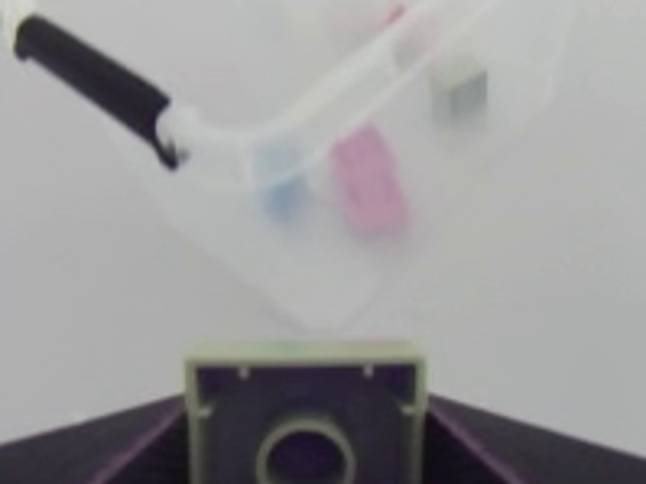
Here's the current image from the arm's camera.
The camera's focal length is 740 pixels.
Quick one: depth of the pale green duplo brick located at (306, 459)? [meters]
0.096 m
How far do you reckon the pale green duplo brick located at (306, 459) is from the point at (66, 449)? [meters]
0.035 m
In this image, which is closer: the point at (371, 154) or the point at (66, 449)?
the point at (66, 449)
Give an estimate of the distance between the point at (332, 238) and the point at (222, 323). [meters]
0.104 m
